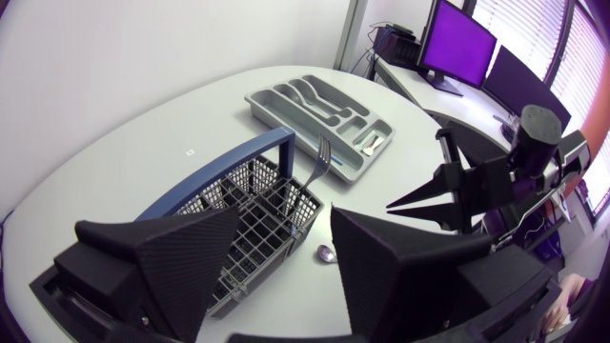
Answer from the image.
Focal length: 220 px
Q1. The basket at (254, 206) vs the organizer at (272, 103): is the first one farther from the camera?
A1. no

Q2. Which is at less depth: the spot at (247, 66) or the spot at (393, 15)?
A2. spot at (247, 66)

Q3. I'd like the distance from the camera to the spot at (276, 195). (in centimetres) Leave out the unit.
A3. 28.6

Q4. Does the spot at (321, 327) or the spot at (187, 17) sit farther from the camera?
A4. spot at (187, 17)

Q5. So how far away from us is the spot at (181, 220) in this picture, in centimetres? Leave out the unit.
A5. 6.7

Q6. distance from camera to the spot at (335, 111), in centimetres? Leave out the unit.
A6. 63.6

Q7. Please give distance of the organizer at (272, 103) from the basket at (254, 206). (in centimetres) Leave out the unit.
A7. 41.3

